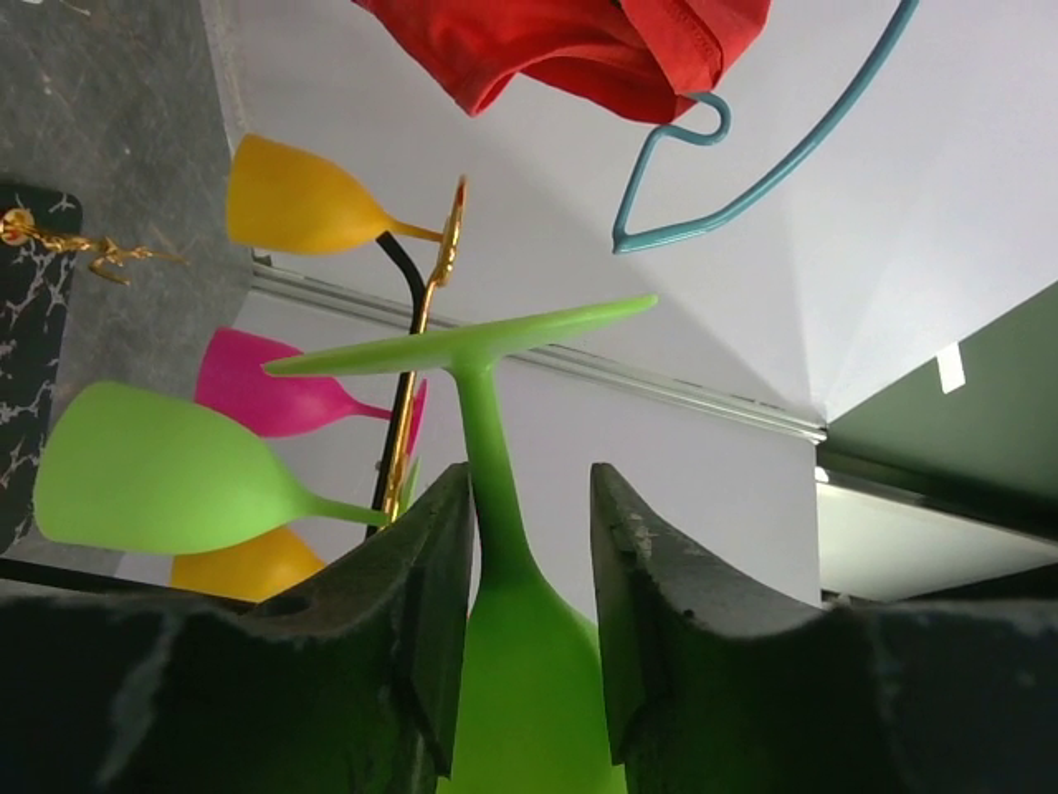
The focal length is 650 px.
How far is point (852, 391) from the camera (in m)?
0.990
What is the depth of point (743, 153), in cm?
63.7
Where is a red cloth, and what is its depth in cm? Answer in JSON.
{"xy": [633, 58], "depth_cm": 27.9}
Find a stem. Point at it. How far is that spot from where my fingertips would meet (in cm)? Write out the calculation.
Where the fingertips would meet: at (528, 479), depth: about 14.9 cm
Stem: at (508, 563), depth: about 13.0 cm
Ahead = object depth - fingertip depth = 13.0 - 14.9 = -1.9 cm
Right of the fingertips: about -0.4 cm
Down from the fingertips: about 1.4 cm
Total distance = sqrt(ahead^2 + right^2 + down^2) = sqrt((-1.9)^2 + (-0.4)^2 + 1.4^2) = 2.4 cm
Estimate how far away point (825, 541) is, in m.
1.859
